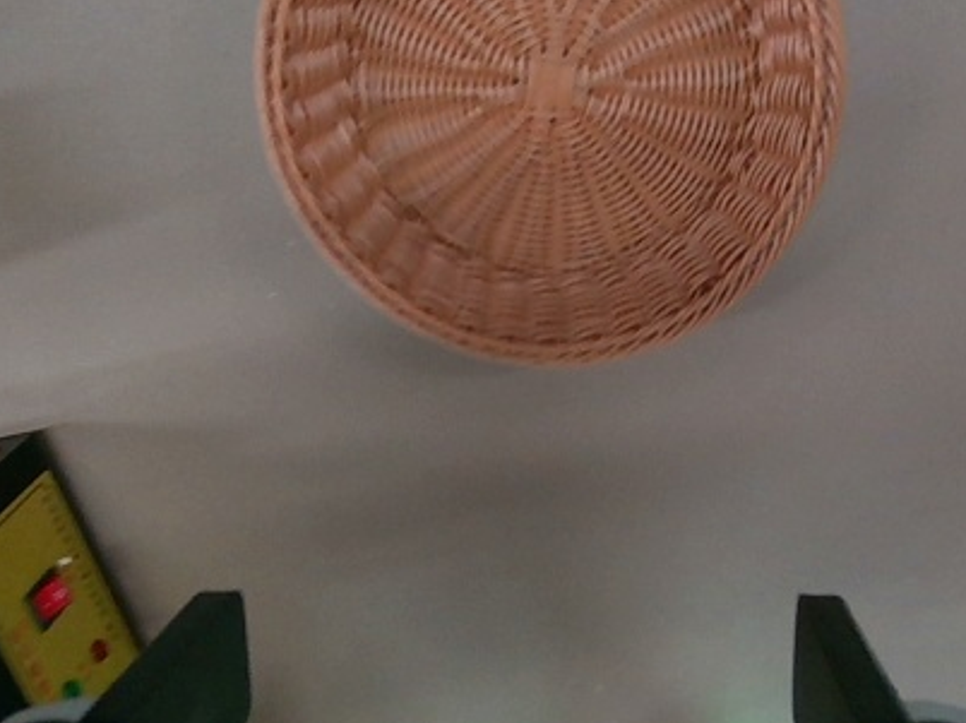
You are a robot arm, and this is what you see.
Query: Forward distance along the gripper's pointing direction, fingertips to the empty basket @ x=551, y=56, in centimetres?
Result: Roughly 35.9 cm ahead of the tips.
